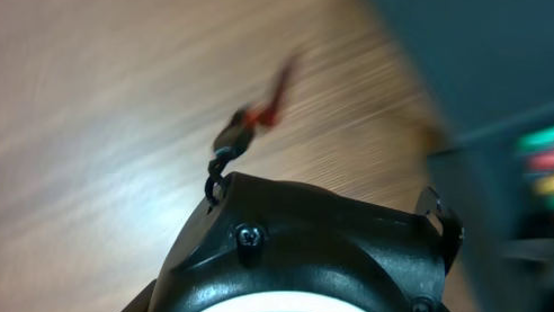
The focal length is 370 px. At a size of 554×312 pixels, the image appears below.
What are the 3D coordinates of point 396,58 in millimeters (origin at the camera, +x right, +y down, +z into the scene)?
(88, -72, 268)

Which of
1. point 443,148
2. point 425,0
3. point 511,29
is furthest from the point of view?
point 443,148

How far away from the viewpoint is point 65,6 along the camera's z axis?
0.311 meters

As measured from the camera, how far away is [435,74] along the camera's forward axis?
19.8 cm

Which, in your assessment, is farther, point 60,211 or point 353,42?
point 60,211

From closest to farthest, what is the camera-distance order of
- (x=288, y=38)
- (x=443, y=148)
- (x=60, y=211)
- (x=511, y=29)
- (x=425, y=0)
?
(x=511, y=29)
(x=425, y=0)
(x=443, y=148)
(x=288, y=38)
(x=60, y=211)

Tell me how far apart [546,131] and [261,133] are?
0.644 feet

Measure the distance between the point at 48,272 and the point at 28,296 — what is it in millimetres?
28

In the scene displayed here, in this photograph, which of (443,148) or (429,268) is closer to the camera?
(429,268)

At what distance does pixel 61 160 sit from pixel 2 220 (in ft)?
0.245

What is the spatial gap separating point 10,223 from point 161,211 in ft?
0.450

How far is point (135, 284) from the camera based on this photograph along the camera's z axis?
292mm

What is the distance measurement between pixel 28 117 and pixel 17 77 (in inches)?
1.46

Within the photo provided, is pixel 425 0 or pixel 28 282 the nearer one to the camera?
pixel 425 0

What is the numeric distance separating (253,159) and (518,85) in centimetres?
17.6

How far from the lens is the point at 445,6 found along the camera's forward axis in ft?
0.723

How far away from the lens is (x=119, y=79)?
0.301m

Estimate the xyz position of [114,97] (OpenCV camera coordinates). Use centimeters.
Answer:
(-13.3, -4.8, 30.1)

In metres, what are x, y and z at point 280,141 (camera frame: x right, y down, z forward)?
(0.003, -0.011, 0.279)

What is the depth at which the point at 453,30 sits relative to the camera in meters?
0.210

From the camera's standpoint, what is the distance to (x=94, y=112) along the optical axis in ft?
0.995

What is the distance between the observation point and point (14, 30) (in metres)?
0.317

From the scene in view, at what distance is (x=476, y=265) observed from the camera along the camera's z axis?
252 mm
